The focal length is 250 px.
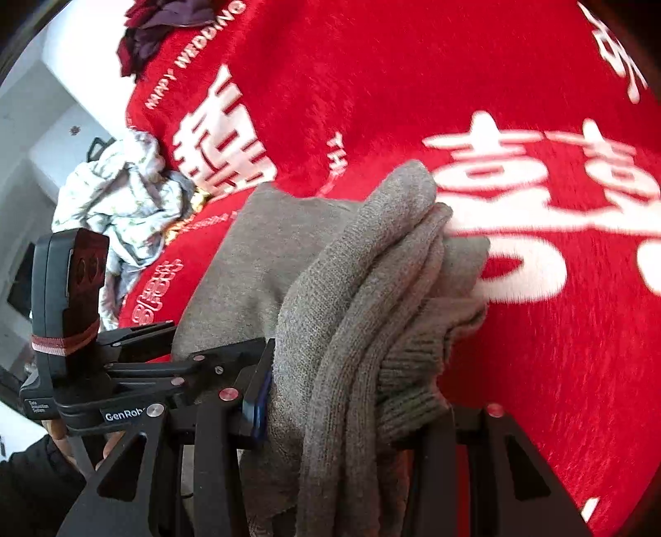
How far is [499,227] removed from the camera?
170 millimetres

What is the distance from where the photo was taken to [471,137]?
0.27 m

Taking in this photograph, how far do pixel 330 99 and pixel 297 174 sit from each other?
0.18m

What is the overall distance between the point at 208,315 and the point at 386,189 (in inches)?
5.58

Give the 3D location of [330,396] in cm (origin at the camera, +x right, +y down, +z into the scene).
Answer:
(0.2, 3.6, 7.5)

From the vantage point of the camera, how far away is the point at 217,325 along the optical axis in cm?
16.1

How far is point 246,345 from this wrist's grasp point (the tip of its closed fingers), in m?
0.05

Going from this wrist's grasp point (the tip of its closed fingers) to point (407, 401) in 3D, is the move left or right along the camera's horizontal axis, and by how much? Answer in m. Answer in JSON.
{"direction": "right", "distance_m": 0.026}

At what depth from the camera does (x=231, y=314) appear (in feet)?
0.53

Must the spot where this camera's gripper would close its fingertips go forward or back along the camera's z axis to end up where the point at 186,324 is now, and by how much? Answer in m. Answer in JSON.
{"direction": "forward", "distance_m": 0.042}

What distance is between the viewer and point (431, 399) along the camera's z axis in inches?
2.77

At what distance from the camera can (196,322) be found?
0.554 ft

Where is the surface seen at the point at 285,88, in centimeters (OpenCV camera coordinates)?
(-7.4, -36.1, 37.0)

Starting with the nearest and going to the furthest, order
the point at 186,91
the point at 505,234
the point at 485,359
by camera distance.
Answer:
1. the point at 485,359
2. the point at 505,234
3. the point at 186,91

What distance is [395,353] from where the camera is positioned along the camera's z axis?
81 millimetres

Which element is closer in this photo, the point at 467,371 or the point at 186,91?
the point at 467,371

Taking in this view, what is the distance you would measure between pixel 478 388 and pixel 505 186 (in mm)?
196

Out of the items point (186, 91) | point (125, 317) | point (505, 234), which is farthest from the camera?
point (125, 317)

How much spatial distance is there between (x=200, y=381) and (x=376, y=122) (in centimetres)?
40.6

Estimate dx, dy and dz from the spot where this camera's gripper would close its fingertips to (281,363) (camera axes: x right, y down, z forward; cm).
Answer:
(-1.7, -0.8, -4.2)

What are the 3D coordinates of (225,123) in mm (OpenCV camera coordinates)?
(-219, -352, 453)

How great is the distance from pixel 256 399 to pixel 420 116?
0.40 m

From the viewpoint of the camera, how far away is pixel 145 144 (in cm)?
54.3

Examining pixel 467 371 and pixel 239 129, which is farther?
pixel 239 129

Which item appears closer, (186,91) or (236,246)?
(236,246)

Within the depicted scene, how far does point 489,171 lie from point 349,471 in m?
0.30

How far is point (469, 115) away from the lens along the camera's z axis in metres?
0.26
